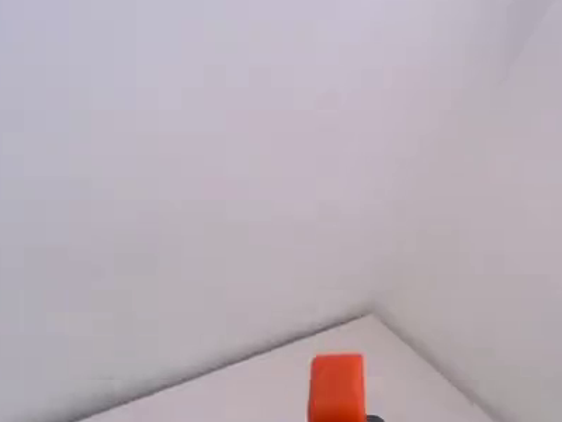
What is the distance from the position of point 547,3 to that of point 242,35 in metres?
0.642

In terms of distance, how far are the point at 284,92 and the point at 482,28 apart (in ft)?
1.259

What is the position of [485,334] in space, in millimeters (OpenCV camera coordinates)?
(382, 230, 977)

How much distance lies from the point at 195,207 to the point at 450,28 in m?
0.420

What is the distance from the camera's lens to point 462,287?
39.45 inches

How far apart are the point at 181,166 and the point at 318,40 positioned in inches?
7.44

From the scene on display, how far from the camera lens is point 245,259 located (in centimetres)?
70.4

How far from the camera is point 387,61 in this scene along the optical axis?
67.4 centimetres

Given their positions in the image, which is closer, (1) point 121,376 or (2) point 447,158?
(1) point 121,376

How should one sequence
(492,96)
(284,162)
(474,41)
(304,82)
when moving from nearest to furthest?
(304,82), (284,162), (474,41), (492,96)

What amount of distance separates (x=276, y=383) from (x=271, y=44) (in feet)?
1.631

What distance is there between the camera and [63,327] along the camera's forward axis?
1.820 feet

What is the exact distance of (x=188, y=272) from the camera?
641 millimetres

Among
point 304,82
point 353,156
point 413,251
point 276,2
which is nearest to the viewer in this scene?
point 276,2

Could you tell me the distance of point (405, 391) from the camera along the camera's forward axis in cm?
92.3

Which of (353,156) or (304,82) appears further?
(353,156)

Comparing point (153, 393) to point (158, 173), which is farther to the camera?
point (153, 393)

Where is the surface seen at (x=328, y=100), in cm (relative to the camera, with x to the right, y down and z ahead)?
(5.5, -12.6, 64.1)

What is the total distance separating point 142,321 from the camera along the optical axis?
2.069 ft

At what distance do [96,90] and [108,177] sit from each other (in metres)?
0.082

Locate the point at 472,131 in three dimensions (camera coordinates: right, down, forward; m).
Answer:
(0.349, -0.145, 0.975)

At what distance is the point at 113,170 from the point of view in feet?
1.618

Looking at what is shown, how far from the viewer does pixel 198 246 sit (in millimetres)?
628
